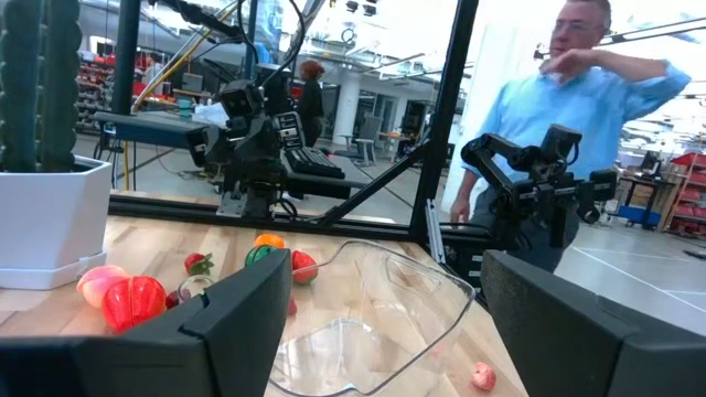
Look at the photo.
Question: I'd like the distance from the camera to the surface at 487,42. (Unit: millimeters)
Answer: 3071

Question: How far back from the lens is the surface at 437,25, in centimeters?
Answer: 366.3

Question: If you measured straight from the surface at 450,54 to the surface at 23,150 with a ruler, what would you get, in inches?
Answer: 26.1

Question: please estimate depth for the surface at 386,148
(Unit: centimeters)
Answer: 401.2

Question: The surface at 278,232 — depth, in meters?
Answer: 0.590

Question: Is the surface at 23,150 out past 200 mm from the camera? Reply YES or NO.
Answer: YES

